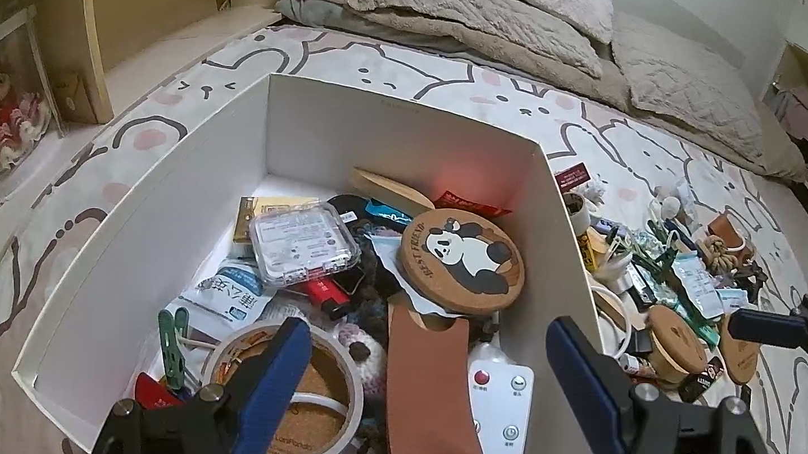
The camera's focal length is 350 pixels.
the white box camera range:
31.1cm
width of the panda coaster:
9.6cm
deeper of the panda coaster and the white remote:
The panda coaster
